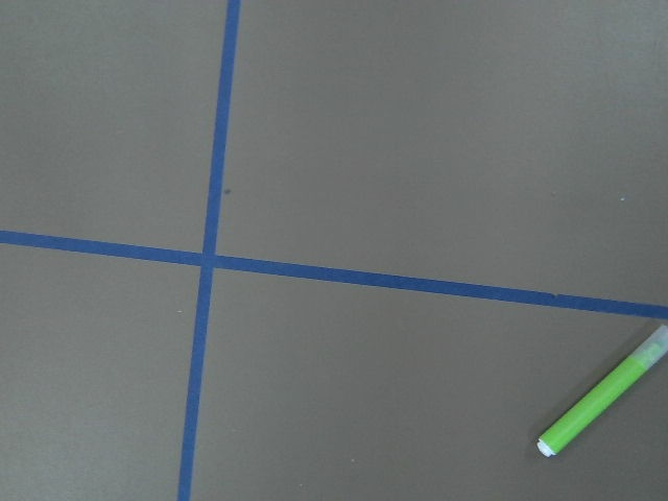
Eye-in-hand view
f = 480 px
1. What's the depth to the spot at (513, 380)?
approximately 37.7cm
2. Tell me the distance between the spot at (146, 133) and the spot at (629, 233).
approximately 38.5cm
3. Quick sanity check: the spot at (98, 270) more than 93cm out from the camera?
no
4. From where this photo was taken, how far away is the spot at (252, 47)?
approximately 38.0cm
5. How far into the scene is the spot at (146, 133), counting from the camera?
approximately 38.5cm
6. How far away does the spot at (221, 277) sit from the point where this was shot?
approximately 38.5cm
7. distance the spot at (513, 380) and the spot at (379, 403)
approximately 10.5cm
